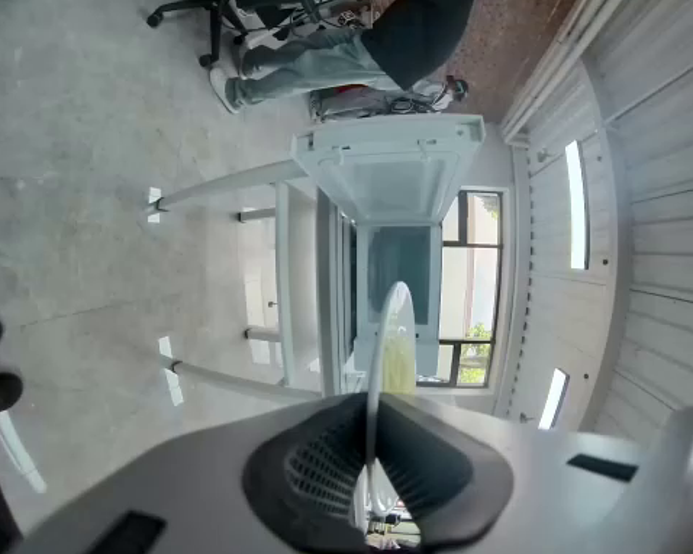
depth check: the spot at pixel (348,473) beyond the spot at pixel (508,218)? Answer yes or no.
no
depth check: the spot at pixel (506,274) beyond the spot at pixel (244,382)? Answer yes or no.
yes
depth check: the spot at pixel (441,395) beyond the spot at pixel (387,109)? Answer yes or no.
yes
